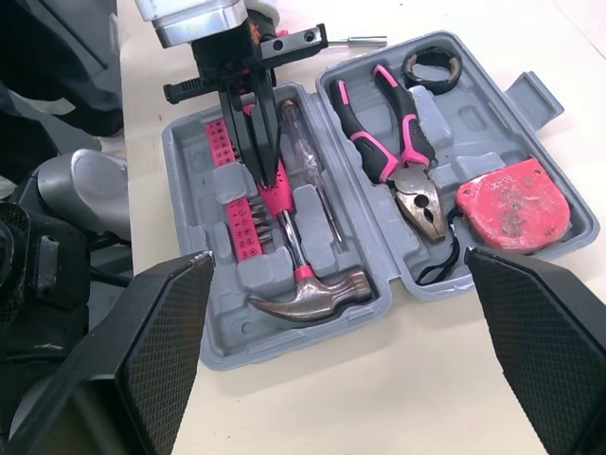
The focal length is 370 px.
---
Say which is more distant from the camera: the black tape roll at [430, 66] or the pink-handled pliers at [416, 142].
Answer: The black tape roll
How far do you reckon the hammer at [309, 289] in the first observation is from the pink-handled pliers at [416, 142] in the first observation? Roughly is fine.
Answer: 12cm
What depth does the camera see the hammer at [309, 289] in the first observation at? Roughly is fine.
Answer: 22cm
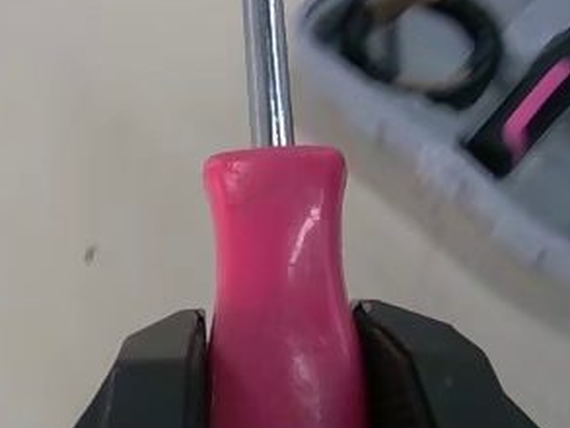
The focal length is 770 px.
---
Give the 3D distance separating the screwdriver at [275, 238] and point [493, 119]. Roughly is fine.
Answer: 12cm
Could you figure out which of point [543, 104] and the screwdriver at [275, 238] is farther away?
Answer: Point [543, 104]
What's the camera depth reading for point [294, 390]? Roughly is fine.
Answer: 8cm
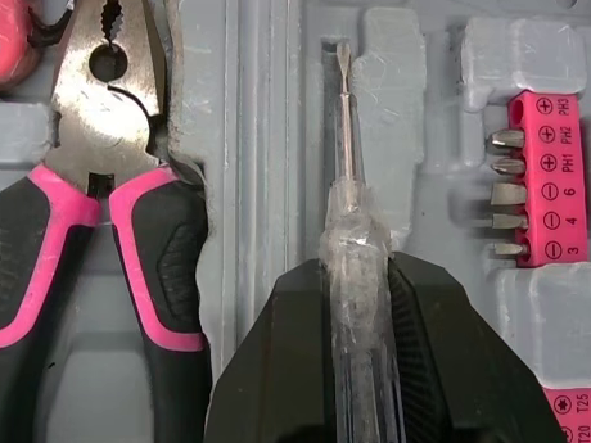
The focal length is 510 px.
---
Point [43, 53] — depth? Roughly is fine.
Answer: 13cm
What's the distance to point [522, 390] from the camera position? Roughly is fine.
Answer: 6cm
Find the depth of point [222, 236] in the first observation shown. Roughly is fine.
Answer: 25cm
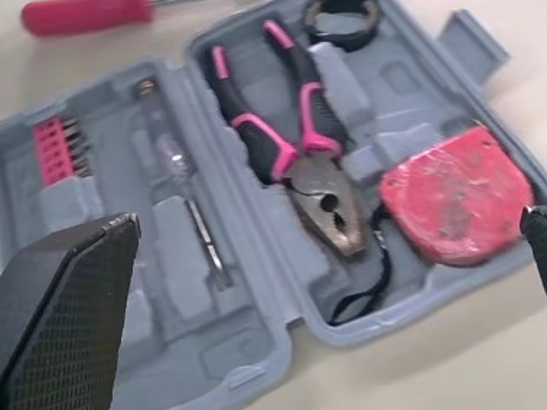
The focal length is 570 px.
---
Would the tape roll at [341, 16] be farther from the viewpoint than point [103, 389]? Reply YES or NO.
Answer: YES
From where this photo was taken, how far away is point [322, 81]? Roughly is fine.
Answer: 29cm
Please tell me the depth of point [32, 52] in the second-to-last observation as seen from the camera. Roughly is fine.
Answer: 13cm
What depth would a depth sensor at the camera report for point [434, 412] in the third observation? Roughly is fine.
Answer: 6cm
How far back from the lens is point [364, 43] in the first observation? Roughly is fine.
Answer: 34cm
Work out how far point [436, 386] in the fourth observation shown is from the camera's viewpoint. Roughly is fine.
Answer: 24cm
